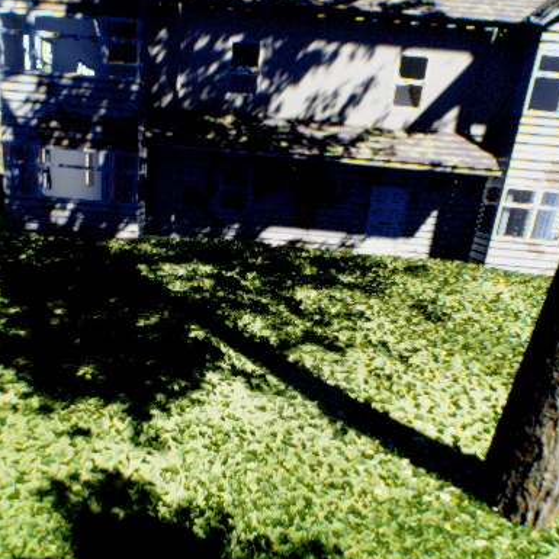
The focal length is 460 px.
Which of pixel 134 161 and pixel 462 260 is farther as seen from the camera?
pixel 462 260

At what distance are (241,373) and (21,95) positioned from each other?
38.2ft

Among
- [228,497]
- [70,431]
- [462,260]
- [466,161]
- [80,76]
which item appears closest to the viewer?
[228,497]

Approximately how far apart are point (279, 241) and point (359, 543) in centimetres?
1202

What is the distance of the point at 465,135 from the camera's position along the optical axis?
50.6ft

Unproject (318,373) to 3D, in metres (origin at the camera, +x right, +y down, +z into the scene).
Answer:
(0.59, 1.52, 7.37)

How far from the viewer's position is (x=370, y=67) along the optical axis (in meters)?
14.9

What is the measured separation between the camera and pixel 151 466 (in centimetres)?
506

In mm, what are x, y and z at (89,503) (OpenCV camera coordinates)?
(-2007, 2361, 4524)

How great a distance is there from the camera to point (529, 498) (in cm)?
510

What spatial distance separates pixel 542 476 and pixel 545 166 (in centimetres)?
1201

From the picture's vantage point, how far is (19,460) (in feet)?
15.9

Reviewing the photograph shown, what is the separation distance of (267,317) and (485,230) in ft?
32.4

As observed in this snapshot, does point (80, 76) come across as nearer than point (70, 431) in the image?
No

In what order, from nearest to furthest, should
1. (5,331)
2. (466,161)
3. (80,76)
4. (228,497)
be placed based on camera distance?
(228,497), (5,331), (80,76), (466,161)

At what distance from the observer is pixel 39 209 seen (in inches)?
555

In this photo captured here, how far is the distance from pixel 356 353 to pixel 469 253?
31.1 feet

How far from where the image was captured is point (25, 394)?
19.3 feet

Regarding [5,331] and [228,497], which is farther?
[5,331]

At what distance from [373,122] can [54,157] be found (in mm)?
12184

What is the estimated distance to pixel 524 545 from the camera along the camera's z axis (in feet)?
15.9

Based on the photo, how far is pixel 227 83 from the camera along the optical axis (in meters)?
14.8

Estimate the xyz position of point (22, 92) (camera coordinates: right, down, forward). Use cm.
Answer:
(-757, -545, 1340)
